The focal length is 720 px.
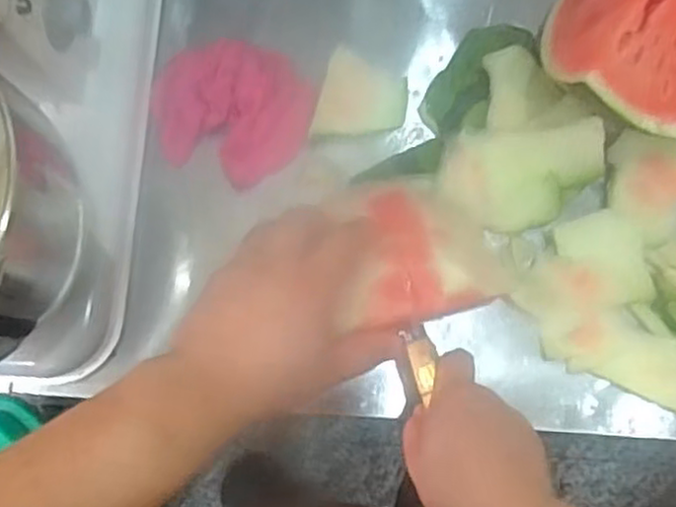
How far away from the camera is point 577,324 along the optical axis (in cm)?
59.7

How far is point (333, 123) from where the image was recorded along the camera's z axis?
62.8 centimetres

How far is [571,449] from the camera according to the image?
1388 millimetres

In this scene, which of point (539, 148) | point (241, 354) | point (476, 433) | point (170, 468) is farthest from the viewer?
point (539, 148)

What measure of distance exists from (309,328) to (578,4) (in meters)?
0.368

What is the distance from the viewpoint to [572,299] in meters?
0.599

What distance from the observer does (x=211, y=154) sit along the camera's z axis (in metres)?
0.618

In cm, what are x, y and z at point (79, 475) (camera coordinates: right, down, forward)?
(-11.7, 10.1, 32.4)

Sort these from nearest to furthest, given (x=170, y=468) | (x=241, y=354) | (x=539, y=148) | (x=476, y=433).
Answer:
(x=170, y=468) → (x=241, y=354) → (x=476, y=433) → (x=539, y=148)

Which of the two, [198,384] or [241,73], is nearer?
[198,384]

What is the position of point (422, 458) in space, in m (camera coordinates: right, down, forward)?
(0.056, 0.136, 0.474)

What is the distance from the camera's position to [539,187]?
60.4 centimetres

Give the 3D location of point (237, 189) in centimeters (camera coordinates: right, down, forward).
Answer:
(-8.8, -5.5, 62.3)

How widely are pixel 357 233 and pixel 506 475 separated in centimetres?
18.2

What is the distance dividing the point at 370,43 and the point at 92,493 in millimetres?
549

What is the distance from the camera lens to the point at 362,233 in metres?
0.491

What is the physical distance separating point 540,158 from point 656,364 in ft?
0.634

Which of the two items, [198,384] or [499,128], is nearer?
[198,384]

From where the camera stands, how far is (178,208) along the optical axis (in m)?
0.619

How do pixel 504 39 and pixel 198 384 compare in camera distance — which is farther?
pixel 504 39

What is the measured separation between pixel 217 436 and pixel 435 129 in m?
0.351

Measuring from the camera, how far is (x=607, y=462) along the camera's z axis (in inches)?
54.21

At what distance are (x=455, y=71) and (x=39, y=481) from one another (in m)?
0.467
